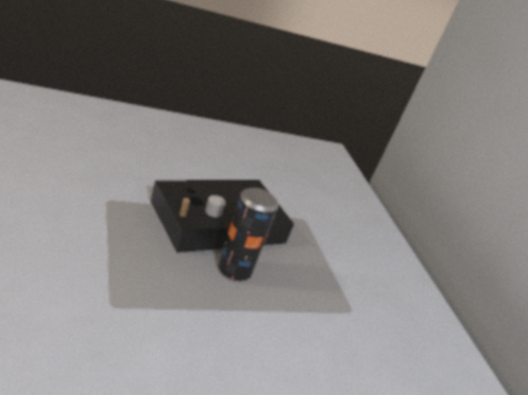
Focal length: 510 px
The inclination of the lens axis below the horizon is 30°.
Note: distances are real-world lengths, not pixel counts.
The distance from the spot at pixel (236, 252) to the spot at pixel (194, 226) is 8 cm.
